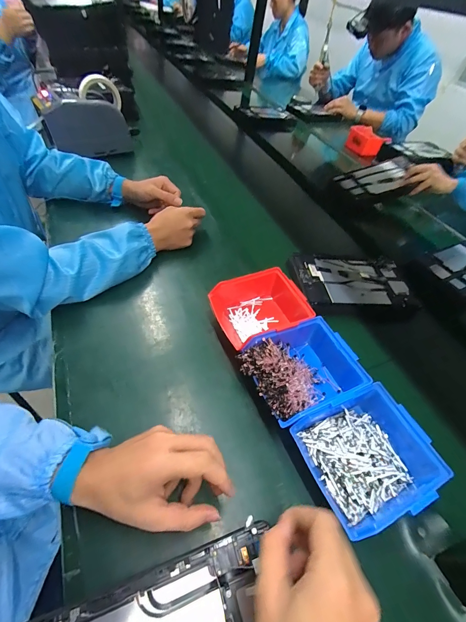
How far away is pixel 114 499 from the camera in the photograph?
0.258 metres

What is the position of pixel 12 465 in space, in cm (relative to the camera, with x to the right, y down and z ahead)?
(-20.2, 14.2, 26.3)

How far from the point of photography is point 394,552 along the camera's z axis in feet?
1.044

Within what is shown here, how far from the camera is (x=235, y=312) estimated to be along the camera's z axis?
503mm

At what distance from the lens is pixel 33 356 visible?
61.8 centimetres

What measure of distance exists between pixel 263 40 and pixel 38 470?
2376 millimetres

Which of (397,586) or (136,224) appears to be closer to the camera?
(397,586)

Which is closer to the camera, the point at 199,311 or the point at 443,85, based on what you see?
the point at 199,311

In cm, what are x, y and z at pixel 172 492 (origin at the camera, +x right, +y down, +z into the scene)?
(-6.5, 19.3, 30.5)

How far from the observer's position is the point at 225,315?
1.641 ft

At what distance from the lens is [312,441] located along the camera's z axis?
364 millimetres

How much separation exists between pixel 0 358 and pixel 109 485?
0.477 metres

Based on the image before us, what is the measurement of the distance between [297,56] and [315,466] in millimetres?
2193

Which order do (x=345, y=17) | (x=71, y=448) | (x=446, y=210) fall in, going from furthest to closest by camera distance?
(x=345, y=17)
(x=446, y=210)
(x=71, y=448)

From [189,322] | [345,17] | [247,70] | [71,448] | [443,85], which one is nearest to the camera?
[71,448]

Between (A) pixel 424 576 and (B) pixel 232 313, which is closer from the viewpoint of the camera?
(A) pixel 424 576

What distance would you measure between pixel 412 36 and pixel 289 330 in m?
1.563

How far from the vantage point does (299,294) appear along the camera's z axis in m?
0.479

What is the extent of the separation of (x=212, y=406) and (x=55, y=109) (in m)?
0.791

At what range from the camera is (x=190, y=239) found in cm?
59.2

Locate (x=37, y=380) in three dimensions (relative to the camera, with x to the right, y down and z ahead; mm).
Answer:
(-433, 154, 634)

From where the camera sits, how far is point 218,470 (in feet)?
0.855

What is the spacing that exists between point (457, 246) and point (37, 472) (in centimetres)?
93.2
